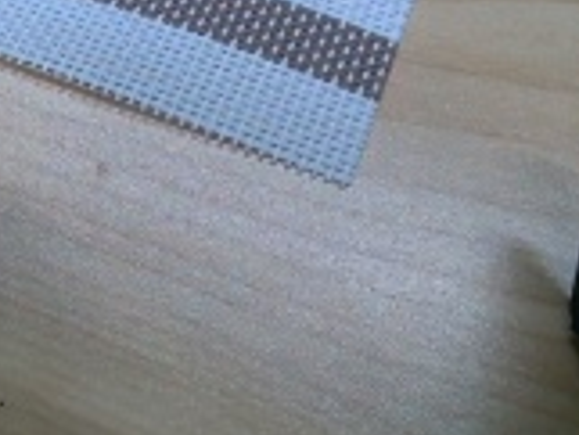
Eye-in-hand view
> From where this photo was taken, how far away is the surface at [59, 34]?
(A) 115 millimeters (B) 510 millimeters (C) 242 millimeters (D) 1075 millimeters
A
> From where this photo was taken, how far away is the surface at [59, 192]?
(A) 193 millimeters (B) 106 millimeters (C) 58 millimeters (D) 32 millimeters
B
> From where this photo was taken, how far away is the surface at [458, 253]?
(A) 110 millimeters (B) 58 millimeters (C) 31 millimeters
A
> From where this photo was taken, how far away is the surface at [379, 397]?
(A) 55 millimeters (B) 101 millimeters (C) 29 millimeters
B
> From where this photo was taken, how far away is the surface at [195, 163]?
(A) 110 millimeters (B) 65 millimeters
A
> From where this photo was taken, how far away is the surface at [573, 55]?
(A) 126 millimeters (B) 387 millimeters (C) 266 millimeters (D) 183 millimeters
A
